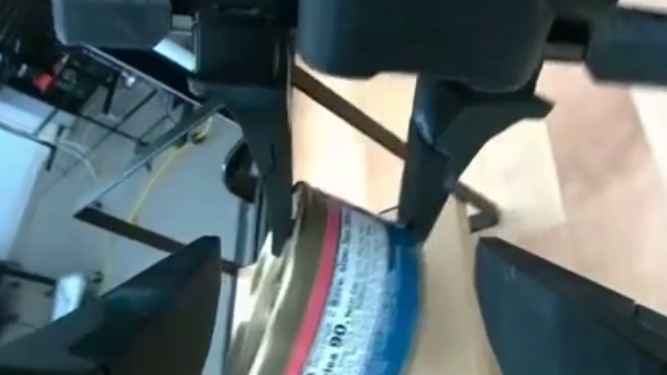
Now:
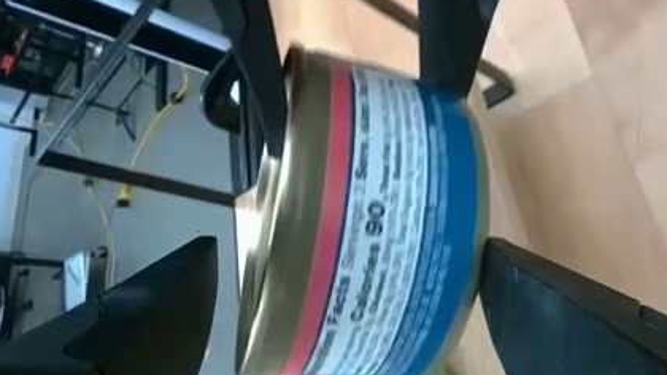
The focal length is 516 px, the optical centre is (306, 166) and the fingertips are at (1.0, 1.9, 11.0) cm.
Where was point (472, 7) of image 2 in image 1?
[437, 181]
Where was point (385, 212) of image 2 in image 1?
[345, 331]
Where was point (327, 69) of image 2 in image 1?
[325, 210]
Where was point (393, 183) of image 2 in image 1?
[355, 312]
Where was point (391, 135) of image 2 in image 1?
[360, 276]
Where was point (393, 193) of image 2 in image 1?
[353, 319]
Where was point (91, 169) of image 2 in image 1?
[105, 219]
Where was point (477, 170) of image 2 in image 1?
[418, 307]
